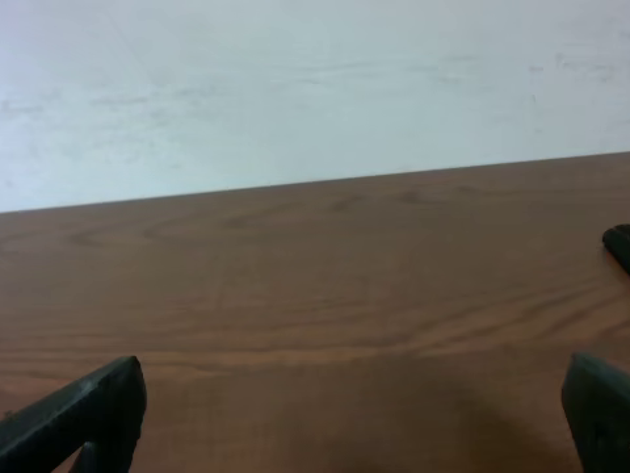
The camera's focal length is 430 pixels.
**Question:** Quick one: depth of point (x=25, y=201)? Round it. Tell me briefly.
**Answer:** The camera is 0.65 metres from point (x=25, y=201).

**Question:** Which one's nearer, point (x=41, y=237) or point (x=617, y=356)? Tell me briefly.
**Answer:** Point (x=617, y=356), I think.

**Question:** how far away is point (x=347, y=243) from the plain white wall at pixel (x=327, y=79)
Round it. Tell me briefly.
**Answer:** My estimate is 0.23 metres.

